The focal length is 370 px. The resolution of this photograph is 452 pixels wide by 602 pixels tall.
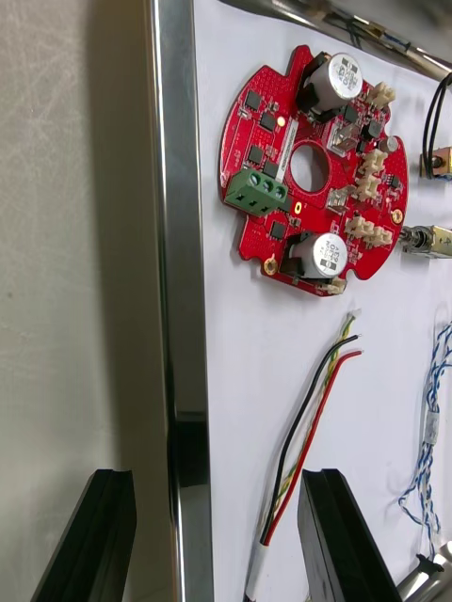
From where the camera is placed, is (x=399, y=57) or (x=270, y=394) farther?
(x=399, y=57)

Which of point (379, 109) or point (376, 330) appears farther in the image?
point (376, 330)

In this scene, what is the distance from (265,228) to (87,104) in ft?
0.229

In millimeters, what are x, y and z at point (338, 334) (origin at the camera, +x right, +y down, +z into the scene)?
(56, 16, 172)

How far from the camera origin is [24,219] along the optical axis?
0.097 meters

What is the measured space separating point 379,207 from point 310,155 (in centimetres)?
4.5

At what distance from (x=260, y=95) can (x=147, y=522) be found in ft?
0.510

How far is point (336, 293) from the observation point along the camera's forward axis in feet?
0.501

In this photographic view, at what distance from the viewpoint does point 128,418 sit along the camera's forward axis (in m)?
0.119

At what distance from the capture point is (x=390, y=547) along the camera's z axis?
21.6cm

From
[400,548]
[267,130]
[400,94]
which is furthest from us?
[400,548]

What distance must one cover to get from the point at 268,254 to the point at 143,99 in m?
0.066

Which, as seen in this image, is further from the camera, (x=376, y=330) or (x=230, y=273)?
(x=376, y=330)

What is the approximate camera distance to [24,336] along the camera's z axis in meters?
0.100

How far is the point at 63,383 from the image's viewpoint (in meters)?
0.107

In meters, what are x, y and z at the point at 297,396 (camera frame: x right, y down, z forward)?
(0.034, 0.042, 0.161)

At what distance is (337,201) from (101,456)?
0.430 ft

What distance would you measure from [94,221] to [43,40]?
47mm

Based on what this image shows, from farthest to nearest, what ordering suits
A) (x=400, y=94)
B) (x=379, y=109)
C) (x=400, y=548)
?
(x=400, y=548) > (x=400, y=94) > (x=379, y=109)

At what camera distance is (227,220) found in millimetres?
132

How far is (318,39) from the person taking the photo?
0.487 feet

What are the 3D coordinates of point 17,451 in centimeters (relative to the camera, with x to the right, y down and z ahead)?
(-5.6, 4.2, 10.2)

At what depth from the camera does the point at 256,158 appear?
133 millimetres
